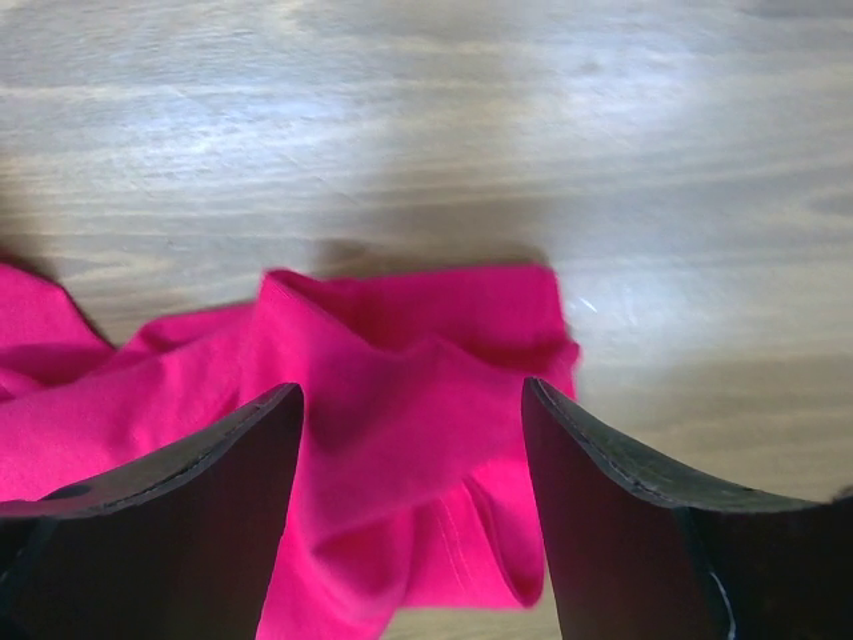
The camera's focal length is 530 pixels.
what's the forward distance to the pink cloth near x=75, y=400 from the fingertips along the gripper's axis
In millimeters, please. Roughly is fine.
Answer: 9mm
